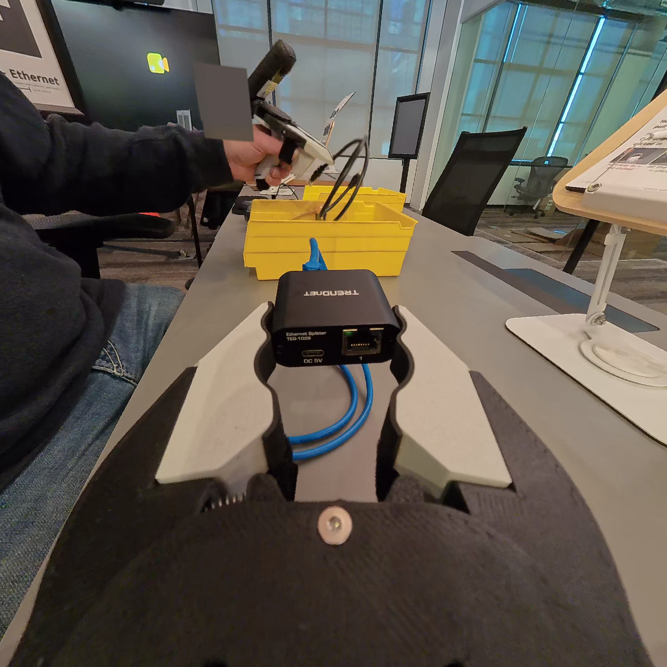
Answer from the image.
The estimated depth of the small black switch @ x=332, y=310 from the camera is 0.12 metres.
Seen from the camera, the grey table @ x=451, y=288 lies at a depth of 0.50 metres.
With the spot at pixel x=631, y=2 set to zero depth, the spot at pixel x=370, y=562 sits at -3.62 metres.
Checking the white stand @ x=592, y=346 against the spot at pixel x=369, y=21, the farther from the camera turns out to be the spot at pixel x=369, y=21.
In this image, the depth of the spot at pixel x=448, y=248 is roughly 0.72 metres.
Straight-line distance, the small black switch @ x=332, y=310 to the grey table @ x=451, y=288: 0.45 metres.
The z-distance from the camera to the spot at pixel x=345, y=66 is 4.14 metres.
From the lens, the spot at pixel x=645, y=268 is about 2.87 metres away.
